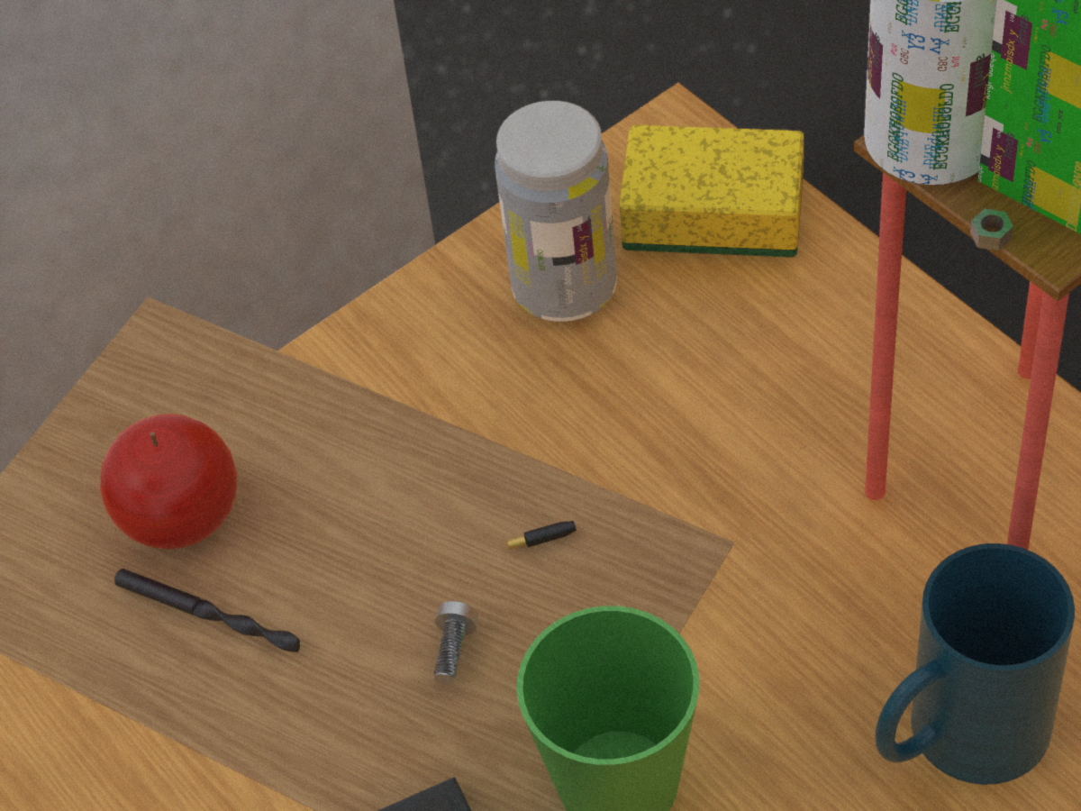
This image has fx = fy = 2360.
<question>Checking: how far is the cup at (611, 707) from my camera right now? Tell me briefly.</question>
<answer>Looks like 1.22 m.</answer>
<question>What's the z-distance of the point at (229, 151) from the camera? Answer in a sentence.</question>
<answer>The camera is 1.83 m from the point at (229, 151).</answer>
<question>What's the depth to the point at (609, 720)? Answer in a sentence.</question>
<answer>The depth is 1.23 m.</answer>
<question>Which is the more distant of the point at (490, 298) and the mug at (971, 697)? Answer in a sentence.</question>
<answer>I'd go with the point at (490, 298).</answer>
